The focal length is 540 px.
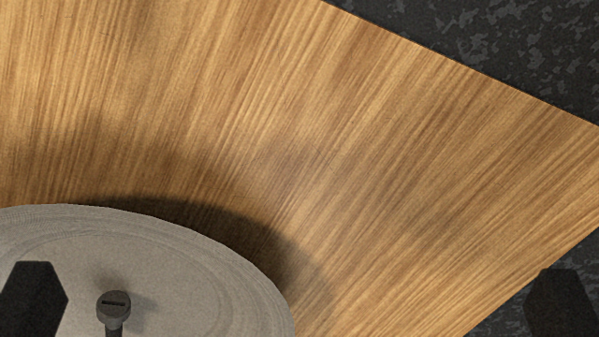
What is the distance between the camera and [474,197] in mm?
219

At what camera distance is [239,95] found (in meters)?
0.185

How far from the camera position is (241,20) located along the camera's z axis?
0.166m

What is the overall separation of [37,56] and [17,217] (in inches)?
2.41

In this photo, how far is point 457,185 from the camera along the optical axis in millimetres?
215

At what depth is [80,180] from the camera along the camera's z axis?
0.210 m

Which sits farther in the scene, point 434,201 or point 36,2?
point 434,201

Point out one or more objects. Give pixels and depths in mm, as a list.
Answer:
- plate (146,269): 241 mm
- bolt (113,312): 242 mm

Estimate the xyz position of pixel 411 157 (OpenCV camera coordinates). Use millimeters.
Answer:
(43, -4, 205)

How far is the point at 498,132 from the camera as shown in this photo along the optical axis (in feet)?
0.647

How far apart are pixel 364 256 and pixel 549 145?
91 millimetres

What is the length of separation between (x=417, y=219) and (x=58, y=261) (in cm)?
15.8

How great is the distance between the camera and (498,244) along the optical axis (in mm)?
239

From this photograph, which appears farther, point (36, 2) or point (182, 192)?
point (182, 192)

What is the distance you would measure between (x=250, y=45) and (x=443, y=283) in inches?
6.02

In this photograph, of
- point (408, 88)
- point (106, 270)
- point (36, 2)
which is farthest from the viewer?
point (106, 270)

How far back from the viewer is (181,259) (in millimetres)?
237

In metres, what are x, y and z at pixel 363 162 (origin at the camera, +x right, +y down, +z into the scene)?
(0.025, -0.002, 0.206)
